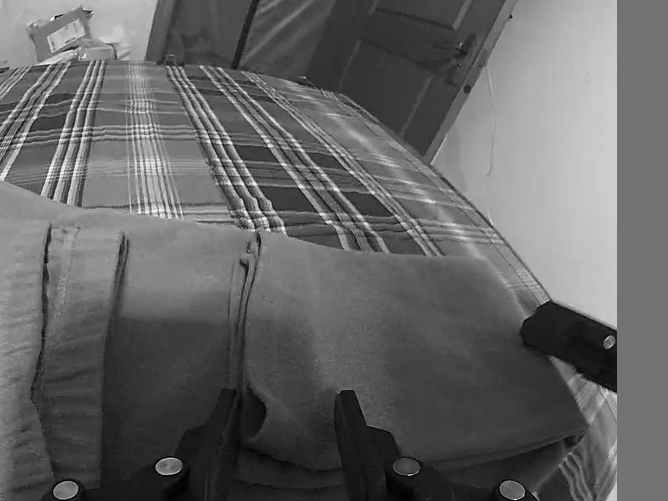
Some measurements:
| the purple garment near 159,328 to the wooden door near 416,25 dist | 133 centimetres |
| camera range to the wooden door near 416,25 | 105 centimetres |
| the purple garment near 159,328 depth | 13 centimetres |
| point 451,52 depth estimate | 92 centimetres |
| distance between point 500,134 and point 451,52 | 30 centimetres |
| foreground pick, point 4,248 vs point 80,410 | point 80,410 |
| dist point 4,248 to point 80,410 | 9 centimetres |
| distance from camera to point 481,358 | 16 centimetres |
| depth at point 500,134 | 98 centimetres |
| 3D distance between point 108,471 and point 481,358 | 17 centimetres |
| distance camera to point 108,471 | 8 centimetres |
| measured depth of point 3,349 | 8 centimetres |
